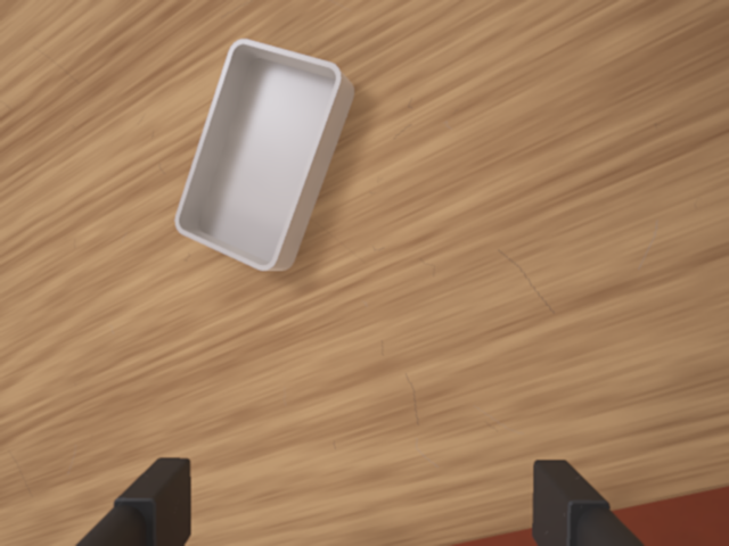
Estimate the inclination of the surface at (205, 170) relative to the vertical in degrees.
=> 0 deg
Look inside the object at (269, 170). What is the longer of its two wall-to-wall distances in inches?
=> 3.3in
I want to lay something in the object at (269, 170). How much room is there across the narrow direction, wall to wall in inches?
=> 2.0in
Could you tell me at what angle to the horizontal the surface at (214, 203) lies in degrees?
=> 0 deg
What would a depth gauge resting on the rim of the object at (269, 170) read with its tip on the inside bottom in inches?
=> 0.5in
